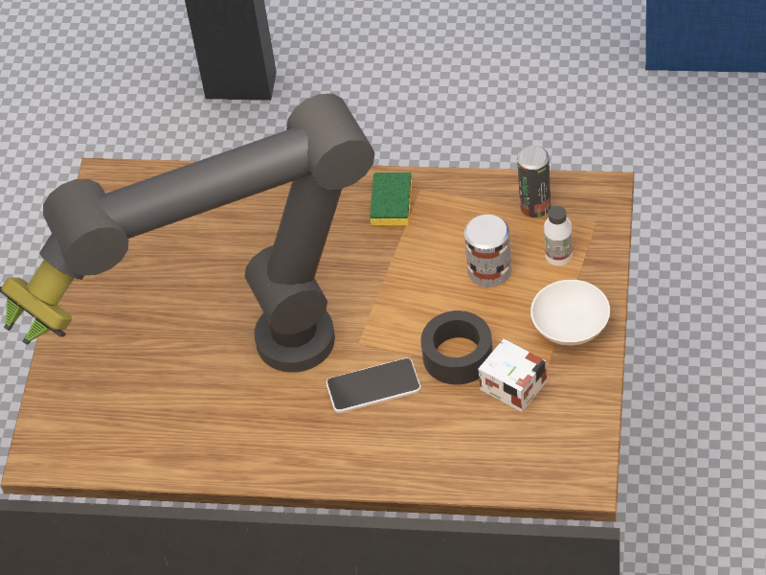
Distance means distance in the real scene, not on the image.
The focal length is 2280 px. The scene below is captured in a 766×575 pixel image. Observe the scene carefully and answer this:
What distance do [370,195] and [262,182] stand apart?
559 millimetres

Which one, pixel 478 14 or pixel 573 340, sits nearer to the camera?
pixel 573 340

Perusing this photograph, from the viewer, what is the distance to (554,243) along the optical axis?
3.780 m

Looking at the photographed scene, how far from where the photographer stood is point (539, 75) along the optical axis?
201.82 inches

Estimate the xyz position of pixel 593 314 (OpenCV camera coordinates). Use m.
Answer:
(0.346, 0.045, 3.744)

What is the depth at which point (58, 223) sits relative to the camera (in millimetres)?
3406

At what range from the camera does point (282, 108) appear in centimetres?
512.9

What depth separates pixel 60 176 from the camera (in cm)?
505.7

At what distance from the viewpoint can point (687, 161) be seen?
4.931 metres

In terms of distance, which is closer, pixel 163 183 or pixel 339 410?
pixel 163 183

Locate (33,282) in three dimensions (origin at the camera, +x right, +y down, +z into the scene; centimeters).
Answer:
(-52.9, -0.8, 343.8)

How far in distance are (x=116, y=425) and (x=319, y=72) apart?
1.679 metres

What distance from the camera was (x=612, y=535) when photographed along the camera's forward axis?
11.027 ft

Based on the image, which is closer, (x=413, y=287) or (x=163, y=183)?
(x=163, y=183)

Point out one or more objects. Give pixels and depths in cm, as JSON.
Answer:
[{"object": "phone", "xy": [372, 385], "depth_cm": 369.3}, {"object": "can", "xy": [487, 250], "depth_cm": 372.6}]

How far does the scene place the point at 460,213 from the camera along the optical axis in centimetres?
391.4

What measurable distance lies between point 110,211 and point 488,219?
0.680m

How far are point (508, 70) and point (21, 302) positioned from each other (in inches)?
77.33
